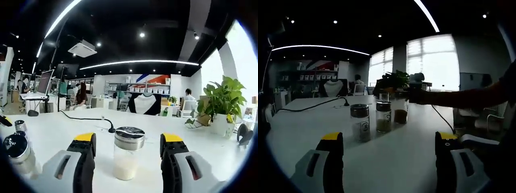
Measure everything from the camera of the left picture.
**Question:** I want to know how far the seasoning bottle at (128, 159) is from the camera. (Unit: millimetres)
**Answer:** 116 millimetres

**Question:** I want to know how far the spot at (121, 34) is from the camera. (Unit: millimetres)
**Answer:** 2285 millimetres

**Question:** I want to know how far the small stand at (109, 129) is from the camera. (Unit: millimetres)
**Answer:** 386 millimetres

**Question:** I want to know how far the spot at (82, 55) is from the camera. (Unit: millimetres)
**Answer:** 2894 millimetres

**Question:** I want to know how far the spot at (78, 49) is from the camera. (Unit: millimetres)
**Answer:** 2356 millimetres

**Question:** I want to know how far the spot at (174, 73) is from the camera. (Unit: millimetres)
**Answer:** 4437 millimetres

